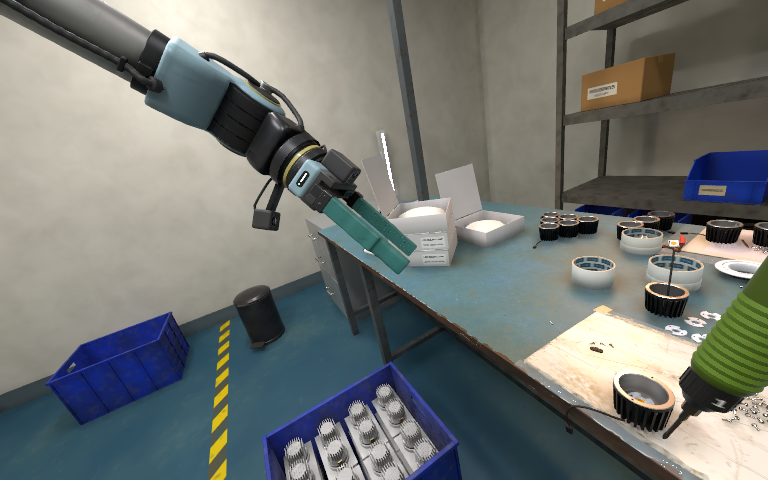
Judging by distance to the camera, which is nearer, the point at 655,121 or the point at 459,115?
the point at 655,121

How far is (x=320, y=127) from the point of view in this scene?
2.43m

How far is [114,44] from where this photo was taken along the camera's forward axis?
0.764 ft

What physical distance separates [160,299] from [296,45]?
2284mm

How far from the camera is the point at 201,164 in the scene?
6.831ft

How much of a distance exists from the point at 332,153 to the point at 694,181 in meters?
2.03

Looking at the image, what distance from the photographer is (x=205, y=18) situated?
191.9cm

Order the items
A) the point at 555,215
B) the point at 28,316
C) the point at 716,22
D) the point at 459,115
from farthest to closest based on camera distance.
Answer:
the point at 459,115 → the point at 28,316 → the point at 716,22 → the point at 555,215

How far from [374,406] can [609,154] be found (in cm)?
272.0

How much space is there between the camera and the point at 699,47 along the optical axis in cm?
175.1

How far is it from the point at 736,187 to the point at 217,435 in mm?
2797

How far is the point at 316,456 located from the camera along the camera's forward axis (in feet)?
3.33

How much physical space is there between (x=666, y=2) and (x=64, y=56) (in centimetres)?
353.1

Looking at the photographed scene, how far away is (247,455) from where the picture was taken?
122.7 centimetres

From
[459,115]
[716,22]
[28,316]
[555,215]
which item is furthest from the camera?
[459,115]

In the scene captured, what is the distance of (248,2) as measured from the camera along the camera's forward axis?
6.602 ft

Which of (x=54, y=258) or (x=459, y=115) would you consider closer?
(x=54, y=258)

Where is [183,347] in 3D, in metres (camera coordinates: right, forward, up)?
(-1.469, 2.009, -0.788)

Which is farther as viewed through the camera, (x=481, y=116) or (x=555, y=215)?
(x=481, y=116)

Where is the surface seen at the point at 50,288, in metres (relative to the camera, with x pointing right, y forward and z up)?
(-2.232, 1.835, -0.325)

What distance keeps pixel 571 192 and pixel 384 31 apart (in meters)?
2.14

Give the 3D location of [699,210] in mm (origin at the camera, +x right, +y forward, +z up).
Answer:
(1654, 1438, 155)

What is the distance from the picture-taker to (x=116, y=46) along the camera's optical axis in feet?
0.77
